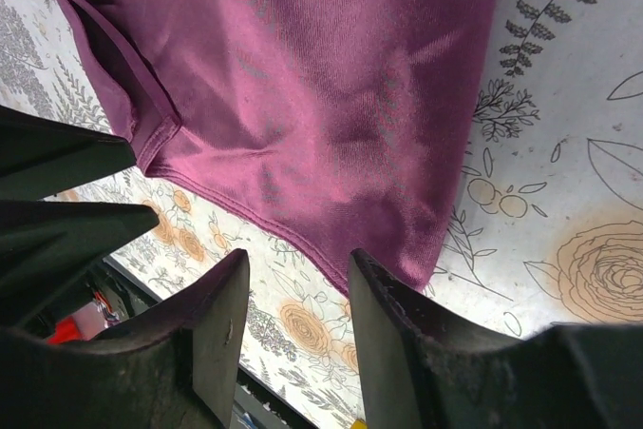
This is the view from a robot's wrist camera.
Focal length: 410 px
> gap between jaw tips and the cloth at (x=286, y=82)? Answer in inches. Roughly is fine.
3 in
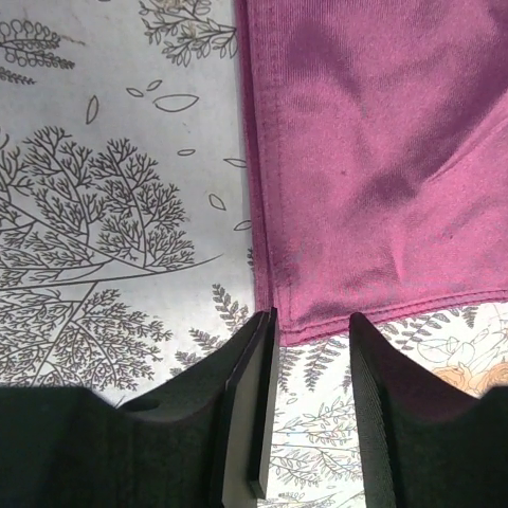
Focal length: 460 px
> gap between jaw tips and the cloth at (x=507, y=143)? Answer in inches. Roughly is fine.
4 in
